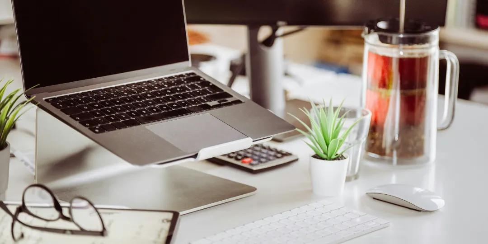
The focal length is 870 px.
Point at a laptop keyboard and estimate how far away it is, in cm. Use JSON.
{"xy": [142, 102], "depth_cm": 114.3}
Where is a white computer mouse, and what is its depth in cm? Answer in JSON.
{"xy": [407, 196], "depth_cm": 108.8}
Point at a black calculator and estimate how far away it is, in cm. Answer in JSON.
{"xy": [256, 158], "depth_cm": 122.2}
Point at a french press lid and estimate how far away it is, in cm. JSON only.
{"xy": [396, 36], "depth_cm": 119.7}
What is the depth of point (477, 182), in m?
1.162
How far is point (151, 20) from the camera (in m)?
1.211
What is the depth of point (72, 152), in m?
1.132
